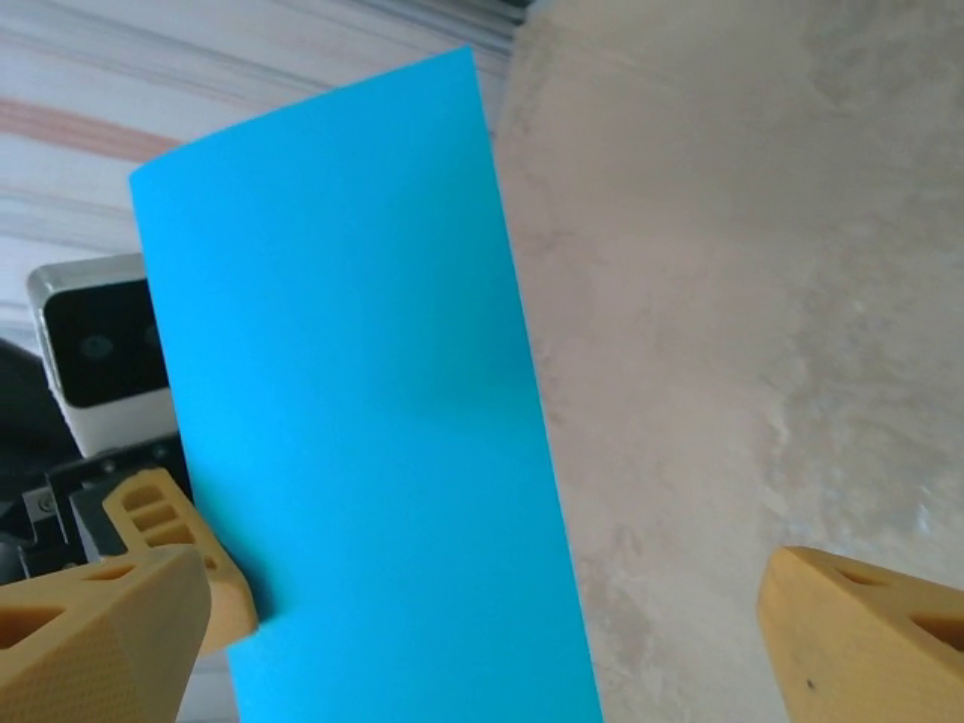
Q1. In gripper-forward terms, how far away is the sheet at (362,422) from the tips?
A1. Around 50 mm forward.

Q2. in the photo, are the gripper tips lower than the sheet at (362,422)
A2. Yes.

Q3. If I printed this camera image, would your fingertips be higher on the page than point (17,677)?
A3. Yes.

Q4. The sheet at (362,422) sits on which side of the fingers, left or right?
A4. Easy: left.

